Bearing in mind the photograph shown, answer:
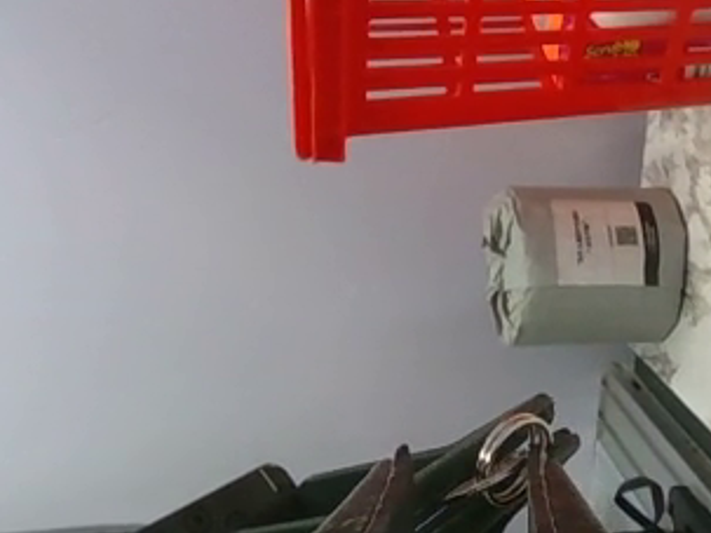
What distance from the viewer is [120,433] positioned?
2.480 feet

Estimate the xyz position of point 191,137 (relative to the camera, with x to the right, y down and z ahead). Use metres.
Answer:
(-0.115, -0.091, 0.705)

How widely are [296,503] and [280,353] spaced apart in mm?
532

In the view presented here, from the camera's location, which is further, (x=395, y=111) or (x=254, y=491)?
(x=395, y=111)

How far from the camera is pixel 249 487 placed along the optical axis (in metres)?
0.22

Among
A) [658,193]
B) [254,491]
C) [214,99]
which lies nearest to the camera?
[254,491]

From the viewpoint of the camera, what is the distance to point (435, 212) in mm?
720

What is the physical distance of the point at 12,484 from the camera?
2.505 feet

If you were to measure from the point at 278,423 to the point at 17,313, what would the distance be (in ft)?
0.69

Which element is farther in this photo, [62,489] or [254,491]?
[62,489]

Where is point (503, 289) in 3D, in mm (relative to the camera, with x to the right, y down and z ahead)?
(98, 15, 607)

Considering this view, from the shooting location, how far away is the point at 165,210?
71.7 cm

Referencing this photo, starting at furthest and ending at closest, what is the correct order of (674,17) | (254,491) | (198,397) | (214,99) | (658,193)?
(198,397), (214,99), (658,193), (674,17), (254,491)

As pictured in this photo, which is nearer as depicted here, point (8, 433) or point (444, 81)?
point (444, 81)

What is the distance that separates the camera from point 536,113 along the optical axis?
446 mm

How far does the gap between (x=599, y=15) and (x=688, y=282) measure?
22.3 cm

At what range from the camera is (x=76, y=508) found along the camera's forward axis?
770 mm

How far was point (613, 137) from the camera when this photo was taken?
2.314ft

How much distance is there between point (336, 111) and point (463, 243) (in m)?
0.32

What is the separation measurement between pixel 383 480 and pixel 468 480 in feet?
0.09

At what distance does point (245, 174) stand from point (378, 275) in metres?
0.12

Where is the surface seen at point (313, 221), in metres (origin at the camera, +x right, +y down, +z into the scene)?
(-0.030, -0.033, 0.720)

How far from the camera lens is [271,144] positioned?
0.71 metres
